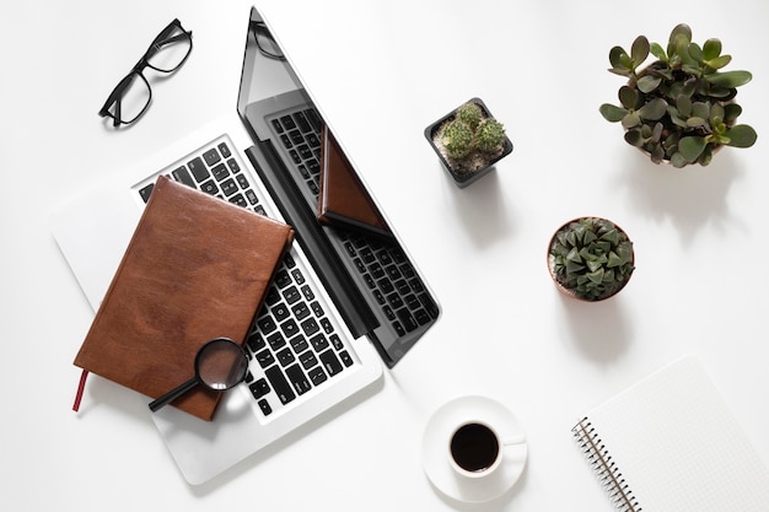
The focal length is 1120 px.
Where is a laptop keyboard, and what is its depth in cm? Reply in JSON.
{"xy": [289, 300], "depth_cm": 117.1}
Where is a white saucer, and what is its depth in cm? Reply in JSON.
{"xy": [441, 449], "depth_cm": 116.4}
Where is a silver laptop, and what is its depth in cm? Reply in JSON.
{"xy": [310, 289], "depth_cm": 117.1}
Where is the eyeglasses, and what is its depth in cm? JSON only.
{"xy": [139, 84], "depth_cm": 122.7}
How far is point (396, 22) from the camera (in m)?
1.229
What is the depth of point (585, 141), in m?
1.209
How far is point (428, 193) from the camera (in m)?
1.202
